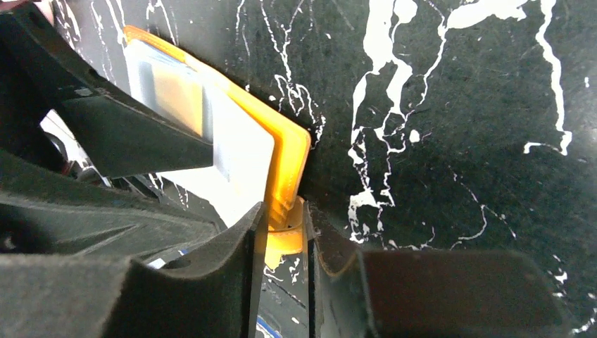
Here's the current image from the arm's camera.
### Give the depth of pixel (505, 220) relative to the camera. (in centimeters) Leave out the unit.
10.4

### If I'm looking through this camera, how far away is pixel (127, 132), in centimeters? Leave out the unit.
17.3

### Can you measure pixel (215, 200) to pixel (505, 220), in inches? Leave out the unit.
6.7

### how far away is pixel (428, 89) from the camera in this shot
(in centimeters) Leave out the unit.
10.3

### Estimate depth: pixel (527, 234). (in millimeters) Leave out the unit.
101

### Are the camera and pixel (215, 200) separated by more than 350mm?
no

